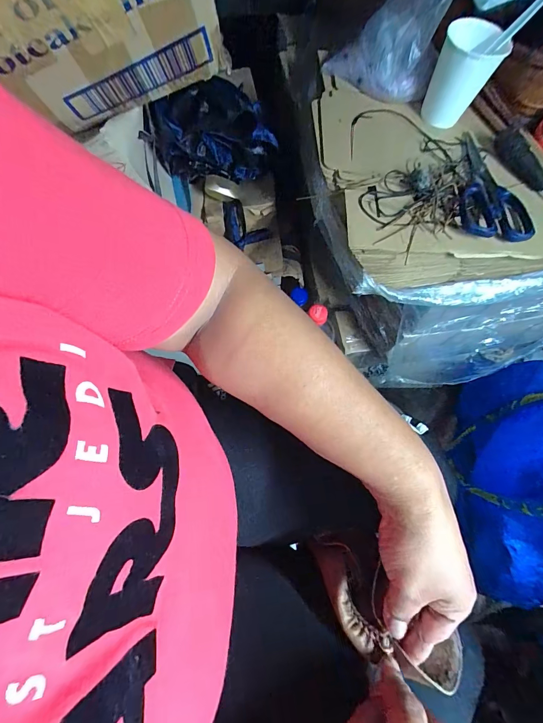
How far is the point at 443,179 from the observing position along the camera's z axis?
0.42 metres

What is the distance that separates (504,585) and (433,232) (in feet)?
1.90

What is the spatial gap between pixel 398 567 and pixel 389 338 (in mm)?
394

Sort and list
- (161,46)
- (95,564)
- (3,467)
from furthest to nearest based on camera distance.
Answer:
(161,46) > (95,564) > (3,467)

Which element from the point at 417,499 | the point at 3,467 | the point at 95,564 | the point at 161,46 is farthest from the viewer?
the point at 161,46

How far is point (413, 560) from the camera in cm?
22.3

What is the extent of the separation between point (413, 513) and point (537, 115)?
1.762 ft

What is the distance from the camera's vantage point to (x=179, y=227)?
0.20m

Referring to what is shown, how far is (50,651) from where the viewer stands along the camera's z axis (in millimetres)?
130

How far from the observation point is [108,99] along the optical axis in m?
0.37

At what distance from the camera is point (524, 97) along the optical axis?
433 mm

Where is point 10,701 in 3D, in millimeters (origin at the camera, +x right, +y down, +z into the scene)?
(-92, 120, 122)

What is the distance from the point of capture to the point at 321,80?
1.577ft

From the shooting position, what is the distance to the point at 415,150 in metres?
0.43

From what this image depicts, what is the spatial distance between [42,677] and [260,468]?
23.7 cm

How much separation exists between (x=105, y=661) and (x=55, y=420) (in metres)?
0.11

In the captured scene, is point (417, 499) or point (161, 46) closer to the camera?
point (417, 499)

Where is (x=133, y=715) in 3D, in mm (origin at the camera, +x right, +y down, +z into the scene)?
(-60, 155, 151)

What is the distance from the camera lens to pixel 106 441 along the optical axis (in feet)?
0.48

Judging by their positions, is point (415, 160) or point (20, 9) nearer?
point (20, 9)

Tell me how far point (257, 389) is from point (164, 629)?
0.14m

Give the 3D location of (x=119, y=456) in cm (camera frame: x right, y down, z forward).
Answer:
(-6.6, 4.2, 15.1)
